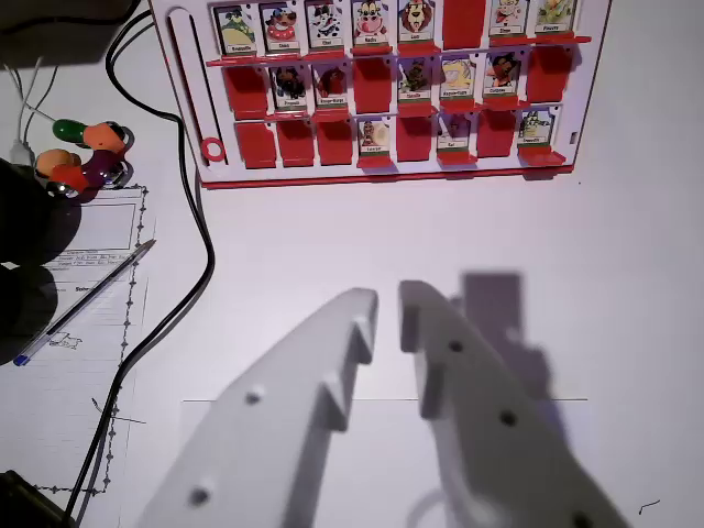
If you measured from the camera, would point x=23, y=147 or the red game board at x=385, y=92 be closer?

red game board at x=385, y=92

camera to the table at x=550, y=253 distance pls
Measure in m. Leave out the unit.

0.298

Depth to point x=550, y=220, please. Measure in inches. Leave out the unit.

12.0

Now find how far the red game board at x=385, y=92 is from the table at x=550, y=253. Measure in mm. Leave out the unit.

177

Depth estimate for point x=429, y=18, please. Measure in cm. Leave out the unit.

25.7

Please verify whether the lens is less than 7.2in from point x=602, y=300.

no

